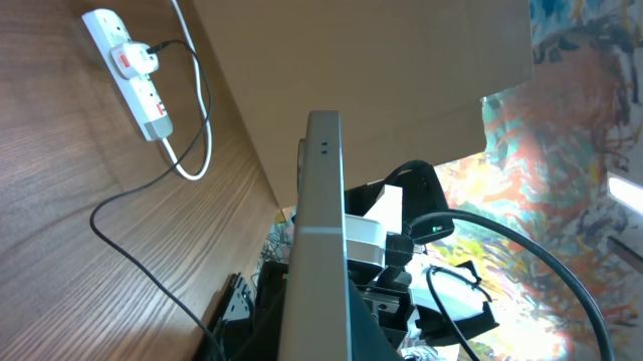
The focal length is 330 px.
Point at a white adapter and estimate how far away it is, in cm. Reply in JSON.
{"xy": [131, 66], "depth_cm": 47.8}
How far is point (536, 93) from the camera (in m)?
2.278
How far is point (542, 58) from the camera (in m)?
2.203
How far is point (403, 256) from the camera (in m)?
0.166
